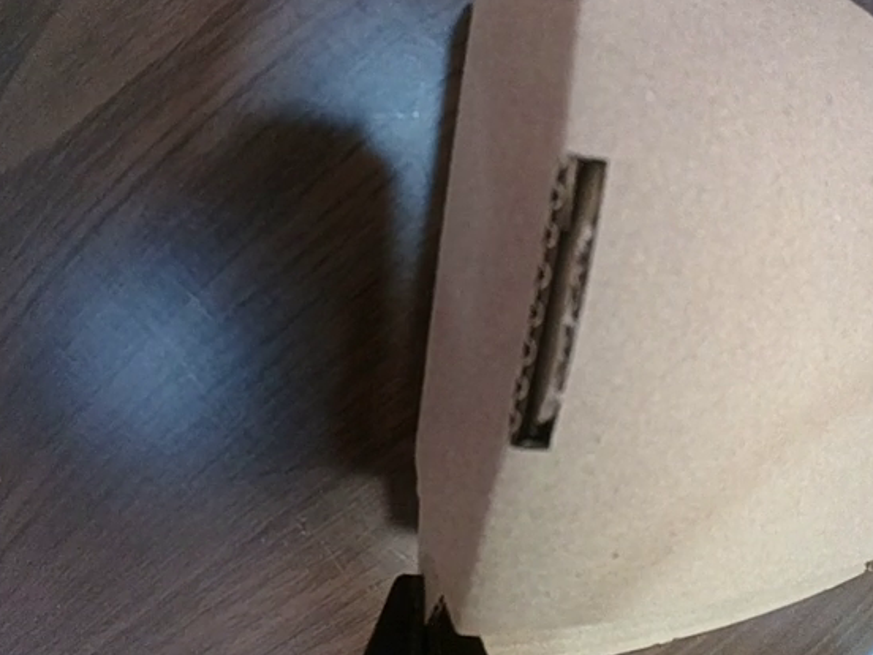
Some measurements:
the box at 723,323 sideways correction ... right by 41 mm
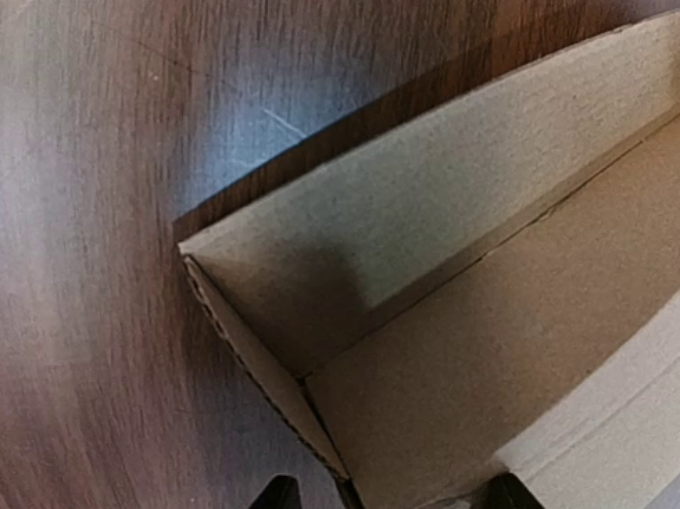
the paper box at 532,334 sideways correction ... right by 29 mm
